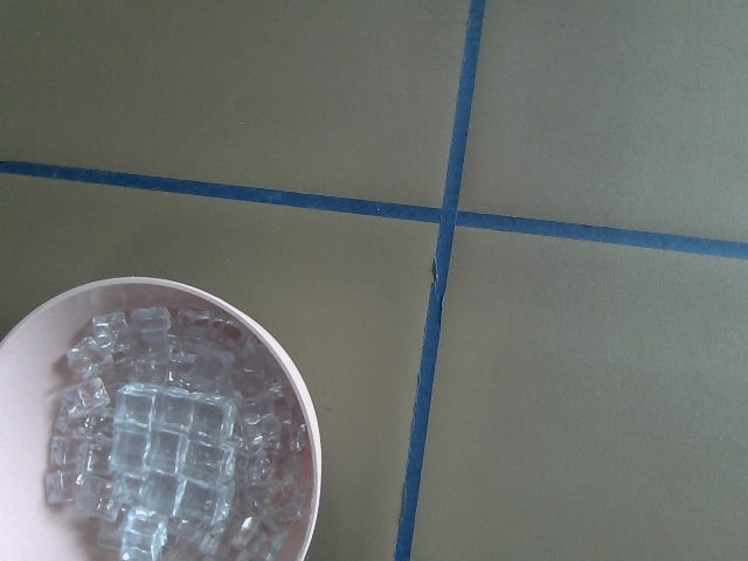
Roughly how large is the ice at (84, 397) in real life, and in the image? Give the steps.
Real size ≈ 2.6 cm
Edges: (66, 407), (103, 388)
Apparent size = √((103 − 66)² + (407 − 388)²) = 42 px
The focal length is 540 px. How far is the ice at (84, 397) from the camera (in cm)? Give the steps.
Distance = focal length × real size ÷ apparent size = 540 × 2.6 ÷ 42 = 33.4 cm
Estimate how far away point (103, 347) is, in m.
0.33
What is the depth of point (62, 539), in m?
0.33
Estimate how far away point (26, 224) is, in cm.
40.1
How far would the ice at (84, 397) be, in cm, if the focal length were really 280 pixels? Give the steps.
Distance = focal length × real size ÷ apparent size = 280 × 2.6 ÷ 42 = 17.3 cm
